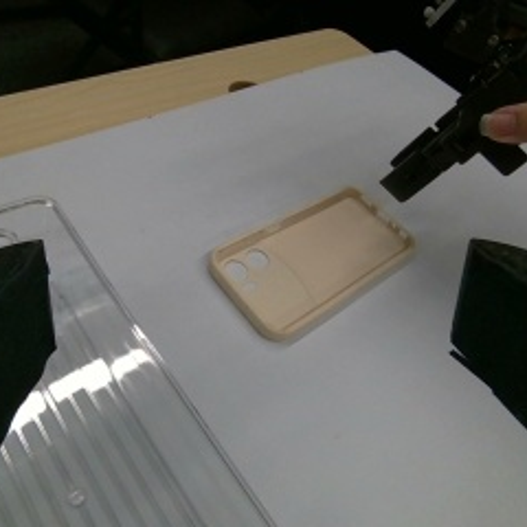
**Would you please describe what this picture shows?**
A beige phone case lies on a white surface beside a clear ribbed plastic item, with dark gripper jaws at the edges and a hand holding a black device at the upper right.

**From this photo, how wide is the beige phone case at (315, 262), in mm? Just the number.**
82

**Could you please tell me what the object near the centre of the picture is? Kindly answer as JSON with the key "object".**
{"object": "phone case"}

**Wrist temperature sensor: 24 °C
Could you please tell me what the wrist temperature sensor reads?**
It reads 24 °C.

